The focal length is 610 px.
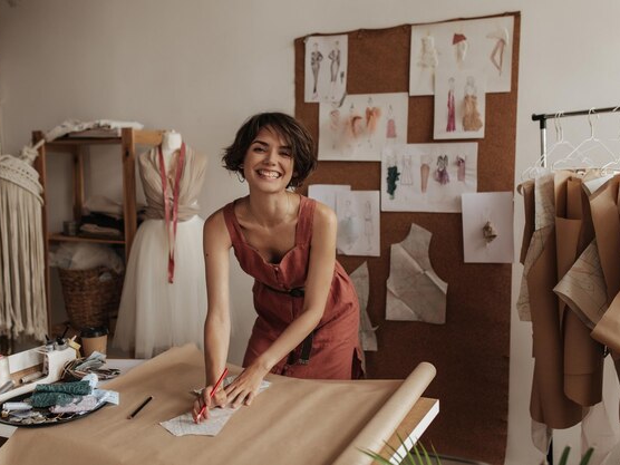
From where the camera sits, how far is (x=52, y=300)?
3691 millimetres

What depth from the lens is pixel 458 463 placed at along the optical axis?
2.75 meters

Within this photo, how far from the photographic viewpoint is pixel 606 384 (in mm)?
2393

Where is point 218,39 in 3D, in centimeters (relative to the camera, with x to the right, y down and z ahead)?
(-46, -97, 306)

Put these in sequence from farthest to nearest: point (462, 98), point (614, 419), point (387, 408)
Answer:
1. point (462, 98)
2. point (614, 419)
3. point (387, 408)

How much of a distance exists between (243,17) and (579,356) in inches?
84.7

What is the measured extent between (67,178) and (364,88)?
186 cm

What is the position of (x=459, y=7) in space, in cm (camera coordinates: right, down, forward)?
(64, -96, 260)

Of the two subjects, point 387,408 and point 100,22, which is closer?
point 387,408

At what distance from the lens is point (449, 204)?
268cm

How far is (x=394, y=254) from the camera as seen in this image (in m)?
2.79

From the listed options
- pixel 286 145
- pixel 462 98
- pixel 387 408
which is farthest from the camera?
pixel 462 98

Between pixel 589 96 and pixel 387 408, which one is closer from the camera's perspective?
pixel 387 408

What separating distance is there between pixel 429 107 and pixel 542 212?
2.93 feet

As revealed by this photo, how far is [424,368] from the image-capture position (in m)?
1.65

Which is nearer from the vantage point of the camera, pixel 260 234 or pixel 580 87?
pixel 260 234

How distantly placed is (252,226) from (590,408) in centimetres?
125

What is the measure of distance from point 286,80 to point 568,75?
1.25 metres

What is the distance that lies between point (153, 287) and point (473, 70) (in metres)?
1.74

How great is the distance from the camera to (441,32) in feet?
8.63

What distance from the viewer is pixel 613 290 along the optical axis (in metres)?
1.75

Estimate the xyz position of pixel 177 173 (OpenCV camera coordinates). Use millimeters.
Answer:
(-628, -281, 2877)

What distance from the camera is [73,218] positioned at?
3.56m
